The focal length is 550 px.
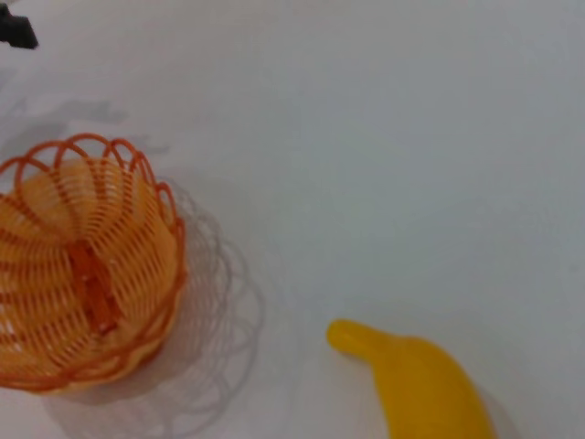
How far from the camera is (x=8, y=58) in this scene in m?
0.570

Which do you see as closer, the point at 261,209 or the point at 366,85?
the point at 261,209

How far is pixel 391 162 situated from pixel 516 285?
106 mm

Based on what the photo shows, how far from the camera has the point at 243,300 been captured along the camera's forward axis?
27.8 cm

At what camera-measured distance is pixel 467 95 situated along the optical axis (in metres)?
0.341

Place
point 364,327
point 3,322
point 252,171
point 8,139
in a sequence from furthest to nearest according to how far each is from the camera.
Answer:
point 8,139, point 252,171, point 3,322, point 364,327

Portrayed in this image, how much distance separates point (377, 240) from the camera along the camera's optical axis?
28.1 centimetres

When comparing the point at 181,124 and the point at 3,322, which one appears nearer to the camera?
the point at 3,322

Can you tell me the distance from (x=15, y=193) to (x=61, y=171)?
3.0 cm

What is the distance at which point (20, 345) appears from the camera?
0.916ft

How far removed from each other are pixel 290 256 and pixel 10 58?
0.441m

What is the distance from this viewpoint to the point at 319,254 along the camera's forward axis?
0.935ft

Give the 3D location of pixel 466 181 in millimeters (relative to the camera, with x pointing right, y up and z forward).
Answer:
(89, 21, 293)

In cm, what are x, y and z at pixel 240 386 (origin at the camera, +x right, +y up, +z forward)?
(-2.5, -7.3, 24.6)

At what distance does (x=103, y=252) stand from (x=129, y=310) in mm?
54

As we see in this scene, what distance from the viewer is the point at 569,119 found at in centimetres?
30.5

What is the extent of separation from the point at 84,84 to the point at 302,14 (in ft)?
0.649

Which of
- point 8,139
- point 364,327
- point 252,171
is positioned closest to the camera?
point 364,327

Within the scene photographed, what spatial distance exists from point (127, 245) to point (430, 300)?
0.574ft

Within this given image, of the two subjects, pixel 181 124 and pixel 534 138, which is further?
pixel 181 124

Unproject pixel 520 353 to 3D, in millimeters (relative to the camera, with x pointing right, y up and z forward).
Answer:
(89, -53, 223)

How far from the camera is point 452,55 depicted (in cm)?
37.5

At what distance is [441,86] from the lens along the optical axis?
0.355 metres
